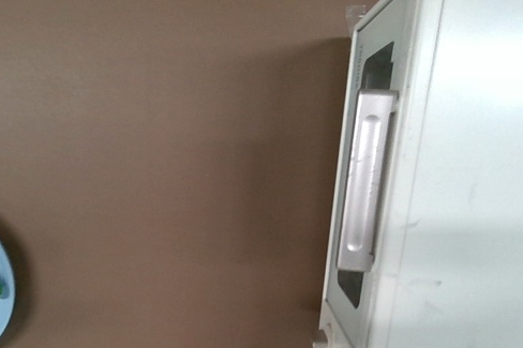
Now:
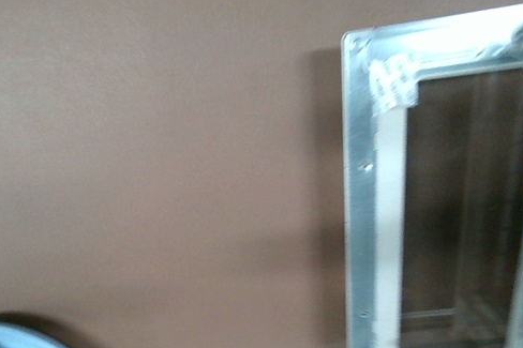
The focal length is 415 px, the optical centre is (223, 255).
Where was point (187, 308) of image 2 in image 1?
[85, 211]
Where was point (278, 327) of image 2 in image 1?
[151, 237]
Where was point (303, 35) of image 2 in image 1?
[188, 28]
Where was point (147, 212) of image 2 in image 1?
[67, 130]
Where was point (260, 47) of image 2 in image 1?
[160, 30]
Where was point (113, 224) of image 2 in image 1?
[41, 134]
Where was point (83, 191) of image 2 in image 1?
[24, 106]
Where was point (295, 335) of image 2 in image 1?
[163, 246]
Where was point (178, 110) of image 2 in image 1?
[100, 61]
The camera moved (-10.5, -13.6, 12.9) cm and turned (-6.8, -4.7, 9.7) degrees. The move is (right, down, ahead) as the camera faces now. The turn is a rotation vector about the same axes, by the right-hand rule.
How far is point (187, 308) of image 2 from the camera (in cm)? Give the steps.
Match in image 1: (85, 211)
Lens distortion: small
Without the rotation = (85, 211) rotated by (6.8, 4.7, -9.7) degrees = (110, 183)
Disparity in y = 183 - 308 = -125 px
Pixels from centre = 183 - 255 = -72 px
Depth = (focal length · move down - pixels from centre · move ahead) / disparity = (415 · (-13.6) - (-72) · 12.9) / (-125) = (-5644 - (-928.8)) / (-125) = -4715.2 / (-125) = 37.7 cm
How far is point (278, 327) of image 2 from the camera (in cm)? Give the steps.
Match in image 1: (151, 237)
Lens distortion: small
Without the rotation = (151, 237) rotated by (6.8, 4.7, -9.7) degrees = (179, 197)
Disparity in y = 197 - 327 = -130 px
Pixels from centre = 197 - 255 = -58 px
Depth = (focal length · move down - pixels from centre · move ahead) / disparity = (415 · (-13.6) - (-58) · 12.9) / (-130) = (-5644 - (-748.2)) / (-130) = -4895.8 / (-130) = 37.7 cm
